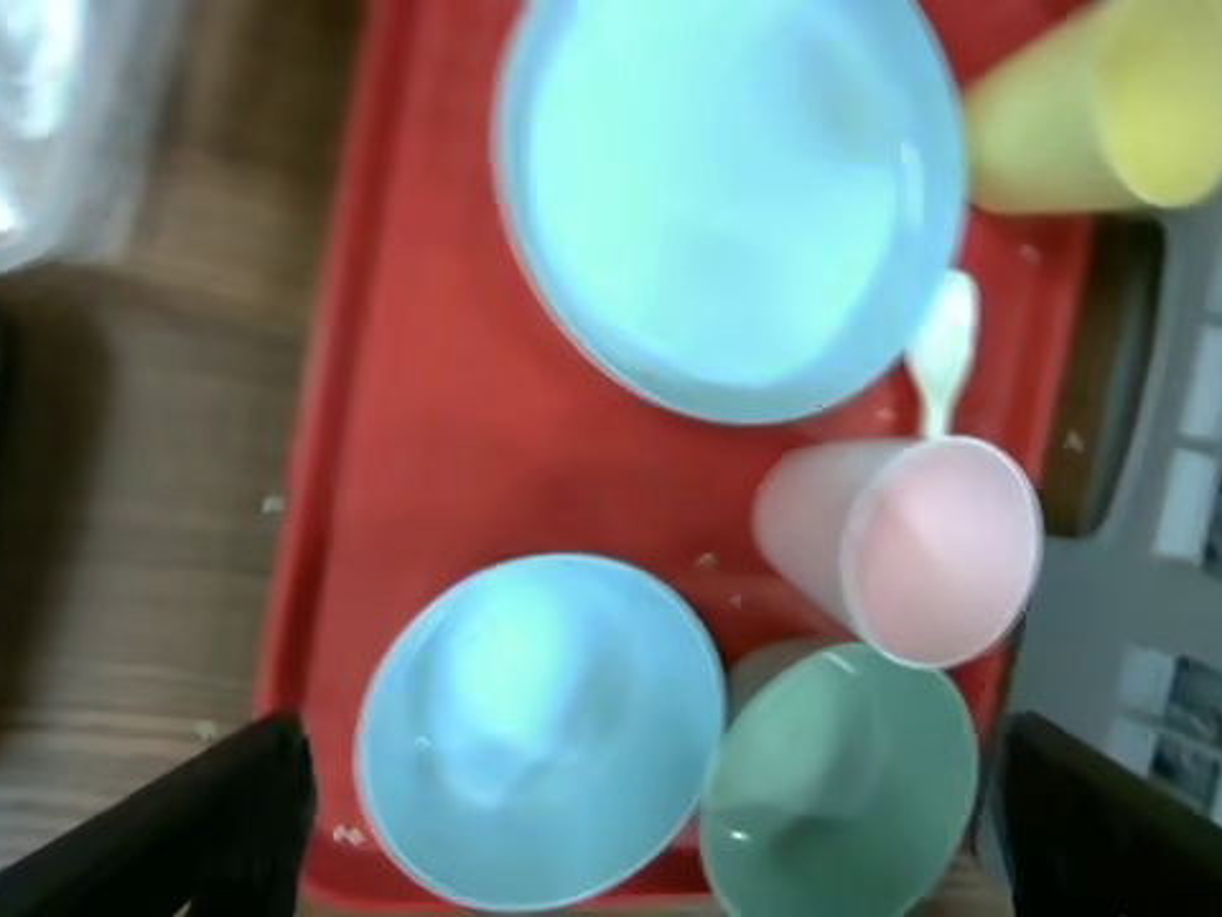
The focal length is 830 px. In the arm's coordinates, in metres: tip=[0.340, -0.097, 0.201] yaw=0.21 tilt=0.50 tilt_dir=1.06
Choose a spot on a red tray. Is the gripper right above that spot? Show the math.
Red tray: pixel (482, 457)
Going straight down, the gripper lands at: (456, 506)
Error right in the image: about 0.009 m
Error up in the image: about 0.017 m
Image right, in the arm's axes = (cos(yaw), sin(yaw)) = (cos(0.21), sin(0.21)) = (0.978, 0.208)
Image up, in the arm's axes = (-sin(yaw), cos(yaw)) = (-0.208, 0.978)
Move = error right * image right + error up * image up = 0.009 * (0.978, 0.208) + 0.017 * (-0.208, 0.978) = (0.005, 0.018) m
New position = tip + move = (0.340, -0.097) + (0.005, 0.018) = (0.345, -0.079) m
Distance to move = sqrt(0.005^2 + 0.018^2) = 0.019 m
Lined up (within 0.02 m)? 0.019 < 0.02, so yes
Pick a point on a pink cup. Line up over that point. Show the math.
Pink cup: pixel (899, 520)
Going straight down, the gripper lands at: (456, 506)
Error right in the image: about 0.160 m
Error up in the image: about -0.008 m
Image right, in the arm's axes = (cos(yaw), sin(yaw)) = (cos(0.21), sin(0.21)) = (0.978, 0.208)
Image up, in the arm's axes = (-sin(yaw), cos(yaw)) = (-0.208, 0.978)
Move = error right * image right + error up * image up = 0.160 * (0.978, 0.208) + (-0.008) * (-0.208, 0.978) = (0.158, 0.025) m
New position = tip + move = (0.340, -0.097) + (0.158, 0.025) = (0.498, -0.072) m
Distance to move = sqrt(0.158^2 + 0.025^2) = 0.160 m
Lined up before the move (within 0.02 m)? 0.160 >= 0.02, so no
